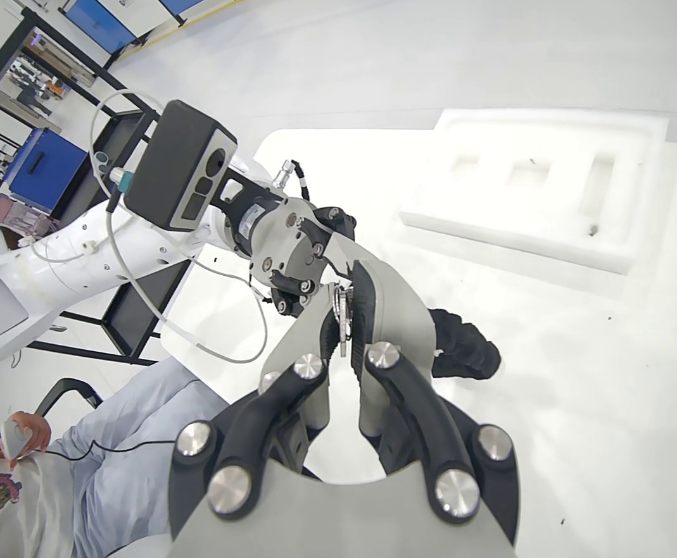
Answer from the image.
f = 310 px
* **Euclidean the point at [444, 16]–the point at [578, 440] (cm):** 200
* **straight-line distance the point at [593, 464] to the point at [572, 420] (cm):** 5
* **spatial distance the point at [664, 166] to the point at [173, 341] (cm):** 90
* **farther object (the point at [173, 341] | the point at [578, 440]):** point at [173, 341]
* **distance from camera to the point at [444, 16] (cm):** 150
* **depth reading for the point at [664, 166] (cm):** 34
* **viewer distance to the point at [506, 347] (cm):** 37
